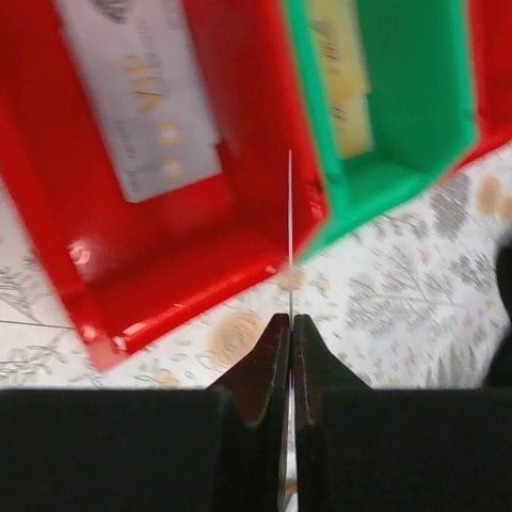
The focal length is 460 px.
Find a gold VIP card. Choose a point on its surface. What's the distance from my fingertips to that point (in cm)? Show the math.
Where the fingertips would meet: pixel (294, 318), depth: about 14.9 cm
Gold VIP card: pixel (127, 34), depth: about 21.2 cm
Forward = object depth - fingertip depth = 21.2 - 14.9 = 6.3 cm
Right of the fingertips: about -7.9 cm
Down from the fingertips: about -12.4 cm
Total distance = sqrt(forward^2 + right^2 + down^2) = sqrt(6.3^2 + (-7.9)^2 + (-12.4)^2) = 16.0 cm
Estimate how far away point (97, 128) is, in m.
0.217
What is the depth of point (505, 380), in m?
0.510
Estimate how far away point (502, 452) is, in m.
0.031
